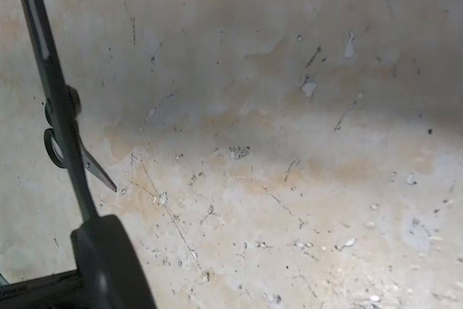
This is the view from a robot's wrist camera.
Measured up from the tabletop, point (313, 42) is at 0.0 centimeters.
